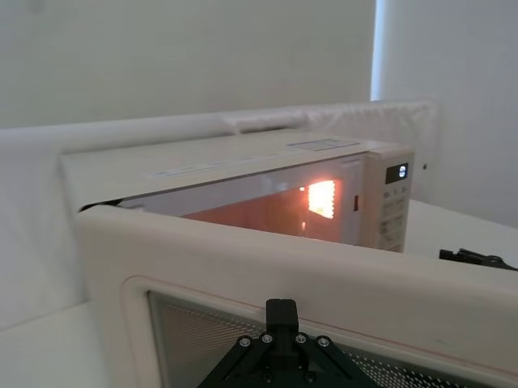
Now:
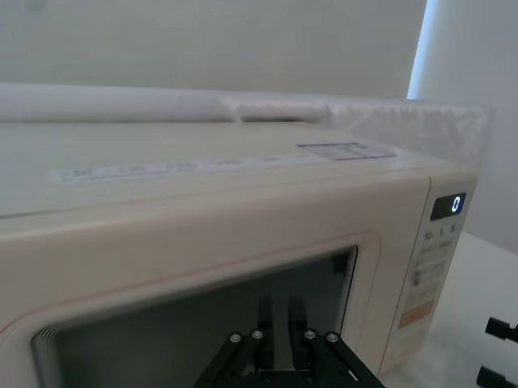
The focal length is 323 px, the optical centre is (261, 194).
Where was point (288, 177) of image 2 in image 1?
[287, 162]
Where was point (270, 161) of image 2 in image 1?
[273, 155]
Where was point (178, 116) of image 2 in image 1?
[192, 135]
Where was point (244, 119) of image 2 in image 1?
[241, 131]
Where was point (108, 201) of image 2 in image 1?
[190, 183]
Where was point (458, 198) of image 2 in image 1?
[403, 167]
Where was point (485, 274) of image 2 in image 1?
[448, 233]
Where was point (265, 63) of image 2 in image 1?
[250, 85]
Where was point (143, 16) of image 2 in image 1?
[153, 61]
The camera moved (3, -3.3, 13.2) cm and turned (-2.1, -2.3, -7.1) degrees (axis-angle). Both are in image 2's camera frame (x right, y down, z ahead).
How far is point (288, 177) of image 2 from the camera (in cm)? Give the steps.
Match in image 1: (287, 162)
Lens distortion: small
Corrected for the turn = (287, 162) rotated by (2.1, 2.3, 7.1) degrees = (305, 154)
Disparity in y = 154 - 177 = -23 px
Pixels from centre = 154 - 194 = -40 px
Depth = (focal length * move down - pixels from centre * move ahead) / disparity = (323 * (-3.3) - (-40) * 13.2) / (-23) = (-1065.9 - (-528)) / (-23) = -537.9 / (-23) = 23.4 cm
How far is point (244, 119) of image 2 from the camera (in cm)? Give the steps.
Match in image 1: (241, 131)
Lens distortion: small
Corrected for the turn = (241, 131) rotated by (2.1, 2.3, 7.1) degrees = (263, 118)
Disparity in x = 263 - 244 = 19 px
Pixels from centre = 263 - 261 = 2 px
Depth = (focal length * move right - pixels from centre * move ahead) / disparity = (323 * 3 - 2 * 13.2) / 19 = (969 - 26.4) / 19 = 942.6 / 19 = 49.6 cm
